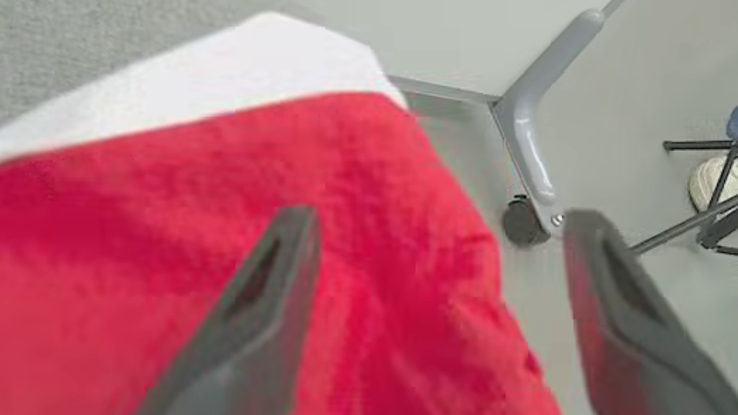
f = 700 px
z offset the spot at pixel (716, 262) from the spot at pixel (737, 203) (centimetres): 18
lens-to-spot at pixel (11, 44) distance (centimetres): 21
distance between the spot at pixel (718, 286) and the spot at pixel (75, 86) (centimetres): 114
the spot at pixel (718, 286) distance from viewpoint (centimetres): 112
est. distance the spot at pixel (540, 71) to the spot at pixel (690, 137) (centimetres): 62
